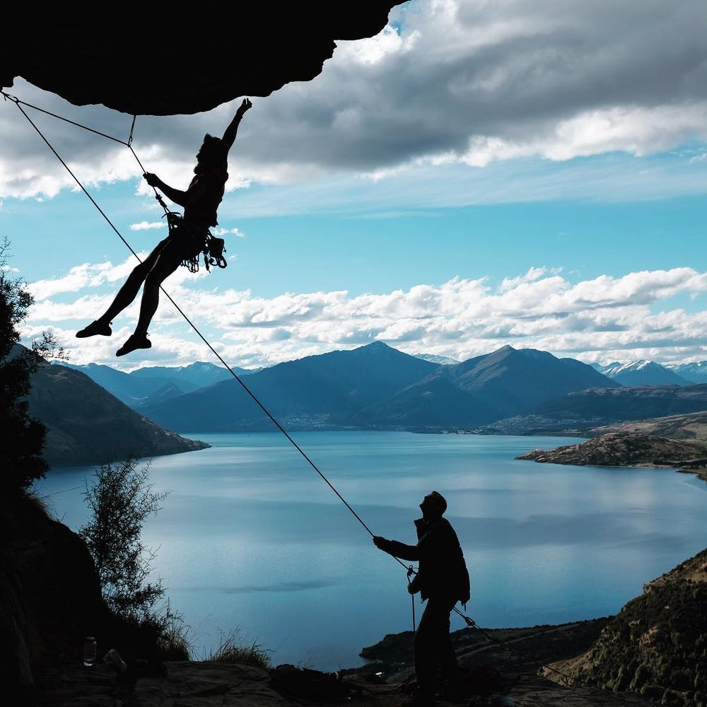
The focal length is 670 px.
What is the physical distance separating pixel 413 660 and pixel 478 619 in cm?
1240

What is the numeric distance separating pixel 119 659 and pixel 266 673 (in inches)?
91.0

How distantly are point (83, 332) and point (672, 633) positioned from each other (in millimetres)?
46475

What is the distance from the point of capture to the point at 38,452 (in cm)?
2427

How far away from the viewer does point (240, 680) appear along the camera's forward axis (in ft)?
30.7

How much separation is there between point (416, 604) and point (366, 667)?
12.2m

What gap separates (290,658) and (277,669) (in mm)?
39794

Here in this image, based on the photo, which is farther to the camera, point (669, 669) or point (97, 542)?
point (669, 669)

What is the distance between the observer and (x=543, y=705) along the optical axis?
8.77 meters

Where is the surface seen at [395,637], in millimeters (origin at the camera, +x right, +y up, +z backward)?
(3213, -21679, -51062)

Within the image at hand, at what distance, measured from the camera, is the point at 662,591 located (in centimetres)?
4859

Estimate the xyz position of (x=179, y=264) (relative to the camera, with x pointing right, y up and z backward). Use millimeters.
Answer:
(-2290, 1180, -8820)

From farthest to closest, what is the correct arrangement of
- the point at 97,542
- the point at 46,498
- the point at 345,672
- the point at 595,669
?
the point at 595,669
the point at 345,672
the point at 97,542
the point at 46,498

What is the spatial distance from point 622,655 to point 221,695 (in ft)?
137

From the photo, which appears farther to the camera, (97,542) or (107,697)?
(97,542)

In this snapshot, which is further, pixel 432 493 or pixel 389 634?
pixel 389 634

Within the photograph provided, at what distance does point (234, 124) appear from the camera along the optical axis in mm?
9070

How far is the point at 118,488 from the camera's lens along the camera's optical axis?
79.4ft

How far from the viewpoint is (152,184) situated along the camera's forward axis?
818cm

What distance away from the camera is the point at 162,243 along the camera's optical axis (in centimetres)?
861

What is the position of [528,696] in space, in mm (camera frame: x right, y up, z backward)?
(2386, -4681, -9117)

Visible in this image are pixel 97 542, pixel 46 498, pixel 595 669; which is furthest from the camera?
pixel 595 669

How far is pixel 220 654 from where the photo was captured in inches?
488
